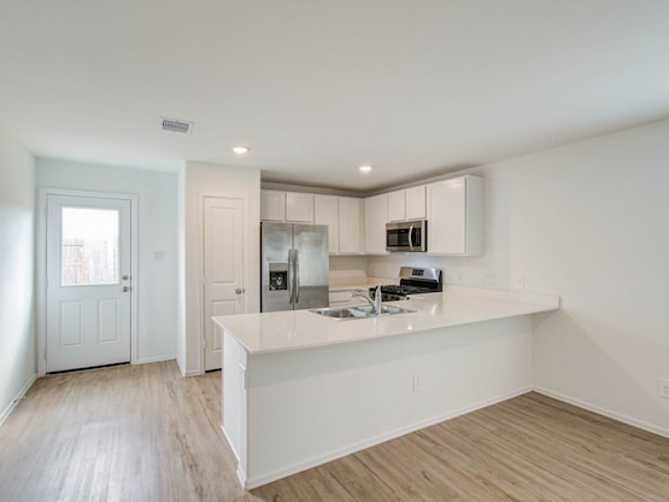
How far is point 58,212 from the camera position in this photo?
3.89 m

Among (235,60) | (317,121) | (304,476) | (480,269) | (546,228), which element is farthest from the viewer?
(480,269)

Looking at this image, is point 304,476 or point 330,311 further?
point 330,311

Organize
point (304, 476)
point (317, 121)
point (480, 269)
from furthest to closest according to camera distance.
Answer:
point (480, 269) > point (317, 121) > point (304, 476)

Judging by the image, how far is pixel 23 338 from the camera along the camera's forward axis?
3.36 m

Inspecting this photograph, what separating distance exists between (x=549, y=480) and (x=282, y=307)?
9.64ft

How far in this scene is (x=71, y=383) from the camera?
3.66m

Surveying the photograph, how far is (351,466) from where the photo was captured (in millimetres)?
2285

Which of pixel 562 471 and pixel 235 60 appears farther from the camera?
pixel 562 471

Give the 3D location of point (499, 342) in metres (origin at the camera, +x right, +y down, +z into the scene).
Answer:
(1.53, 0.85, 3.33)

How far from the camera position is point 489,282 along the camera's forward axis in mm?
3932

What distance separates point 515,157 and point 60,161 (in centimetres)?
494

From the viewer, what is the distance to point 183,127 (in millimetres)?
2748

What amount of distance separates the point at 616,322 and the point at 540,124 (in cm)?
174

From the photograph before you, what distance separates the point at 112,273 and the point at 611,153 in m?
5.25

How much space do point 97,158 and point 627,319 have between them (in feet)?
17.3

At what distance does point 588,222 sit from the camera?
3.14 metres

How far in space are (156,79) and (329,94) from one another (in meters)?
1.01

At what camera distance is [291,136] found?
3038 mm

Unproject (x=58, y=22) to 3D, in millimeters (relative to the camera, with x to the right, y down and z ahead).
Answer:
(-1179, -974, 1477)

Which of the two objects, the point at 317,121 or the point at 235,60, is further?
the point at 317,121

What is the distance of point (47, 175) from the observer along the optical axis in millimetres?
3832

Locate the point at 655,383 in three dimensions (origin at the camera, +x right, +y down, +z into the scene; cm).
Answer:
(245, 101, 278)
